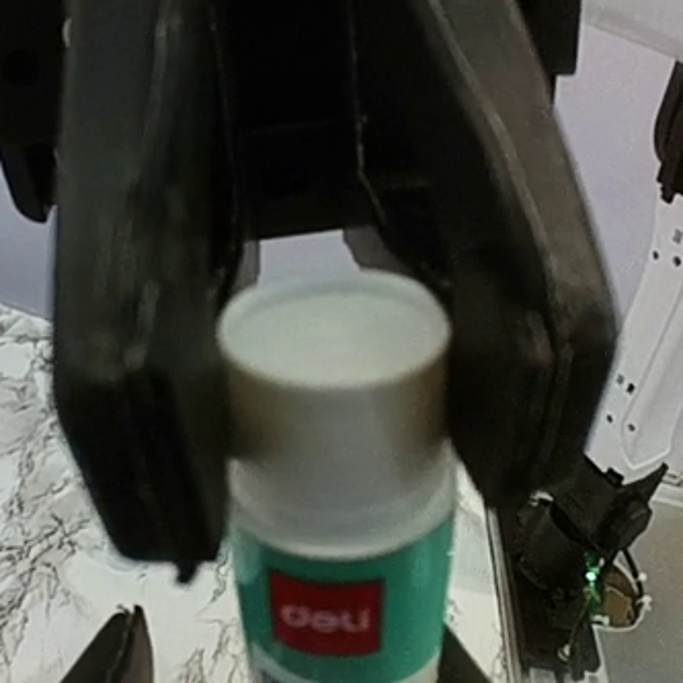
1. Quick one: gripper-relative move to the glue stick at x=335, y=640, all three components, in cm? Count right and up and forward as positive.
(0.5, 4.0, -2.8)
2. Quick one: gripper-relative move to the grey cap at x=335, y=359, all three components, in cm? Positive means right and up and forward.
(0.3, 6.4, -2.4)
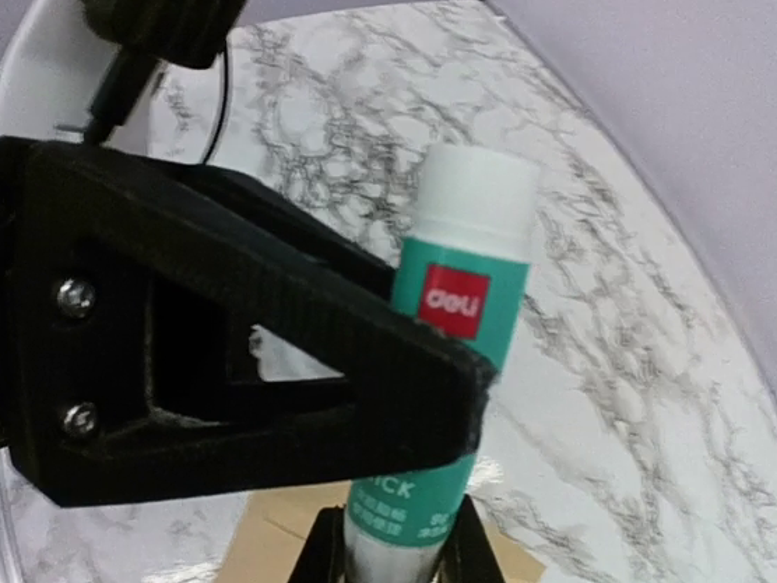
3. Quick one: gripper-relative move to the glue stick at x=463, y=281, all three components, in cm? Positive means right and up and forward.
(1.0, 6.2, -0.8)
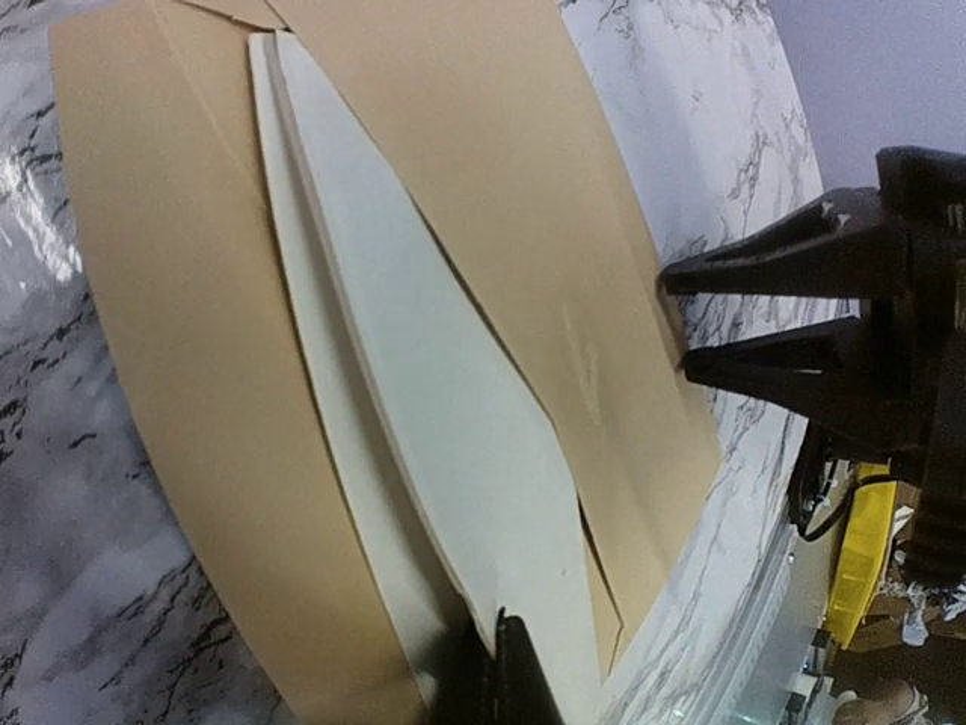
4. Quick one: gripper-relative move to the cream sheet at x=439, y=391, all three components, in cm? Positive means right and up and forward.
(-1.2, 4.0, 3.0)
